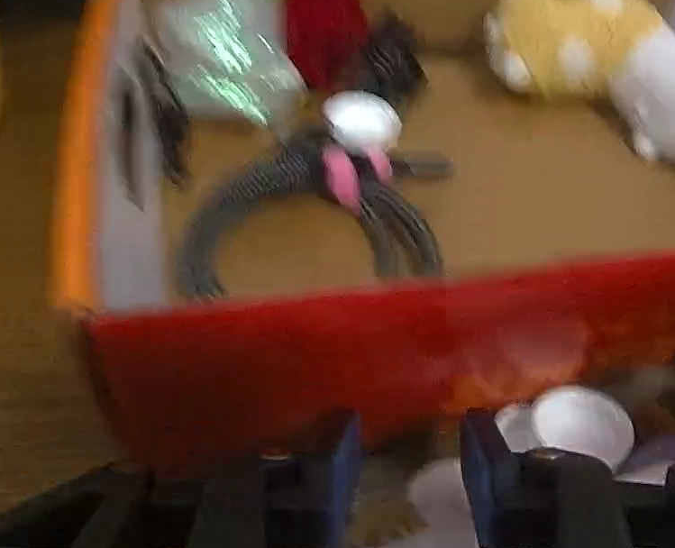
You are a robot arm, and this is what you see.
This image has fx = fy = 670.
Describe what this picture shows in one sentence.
A blurry view from above a gripper shows a red and orange box holding a coiled dark cable, a shiny clear packet, a yellow and white plush-looking item and other small things, with round white objects outside it.
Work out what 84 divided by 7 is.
12
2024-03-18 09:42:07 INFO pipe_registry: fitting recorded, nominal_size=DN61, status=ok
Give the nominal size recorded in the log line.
DN61
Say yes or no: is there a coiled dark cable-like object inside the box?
Yes, there is.
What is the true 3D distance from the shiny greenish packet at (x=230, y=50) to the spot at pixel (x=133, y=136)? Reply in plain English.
roughly 6.5 cm
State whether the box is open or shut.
Open
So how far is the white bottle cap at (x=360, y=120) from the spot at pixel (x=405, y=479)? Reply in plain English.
Around 16.4 cm.
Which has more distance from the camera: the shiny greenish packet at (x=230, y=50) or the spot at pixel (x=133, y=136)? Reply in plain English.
That's the shiny greenish packet at (x=230, y=50).
